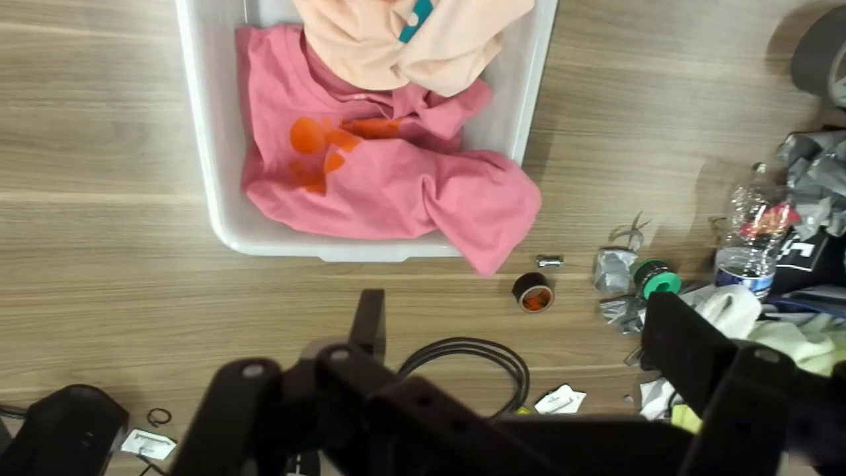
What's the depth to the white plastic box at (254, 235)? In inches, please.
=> 17.3in
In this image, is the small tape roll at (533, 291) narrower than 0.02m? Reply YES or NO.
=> NO
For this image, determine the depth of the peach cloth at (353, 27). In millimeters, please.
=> 405mm
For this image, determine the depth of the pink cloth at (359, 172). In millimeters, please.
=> 440mm
